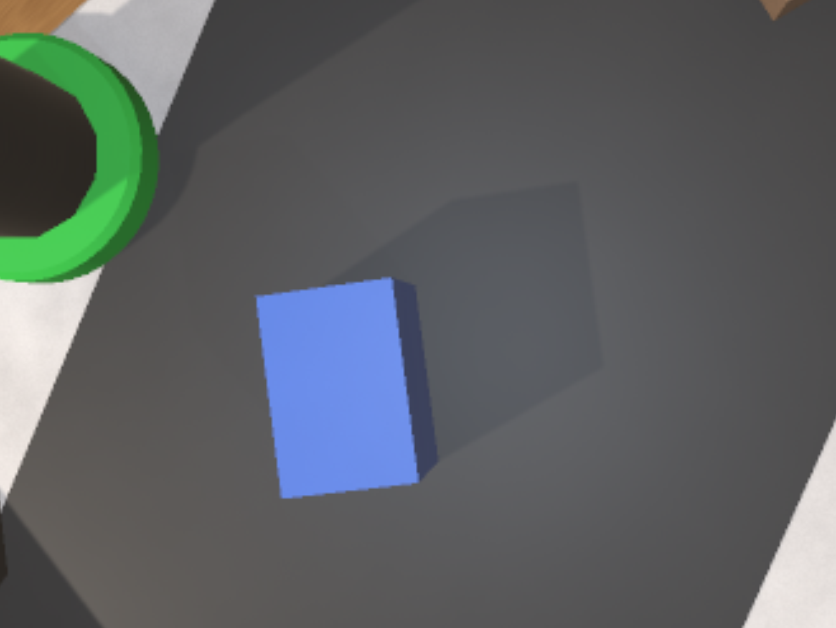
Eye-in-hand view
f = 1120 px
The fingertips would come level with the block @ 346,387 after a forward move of 8 in.
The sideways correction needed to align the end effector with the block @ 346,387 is 1 in to the left.
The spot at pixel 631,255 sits 11 in from the gripper's fingertips.
